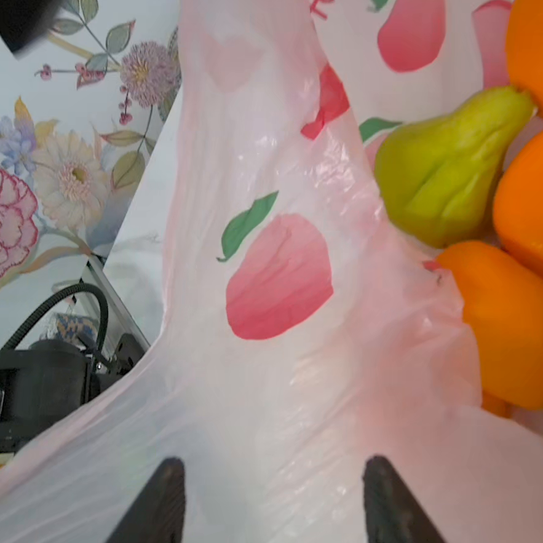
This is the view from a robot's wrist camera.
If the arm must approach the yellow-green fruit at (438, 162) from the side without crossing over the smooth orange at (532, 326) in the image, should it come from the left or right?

left

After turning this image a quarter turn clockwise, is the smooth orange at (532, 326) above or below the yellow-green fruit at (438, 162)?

below

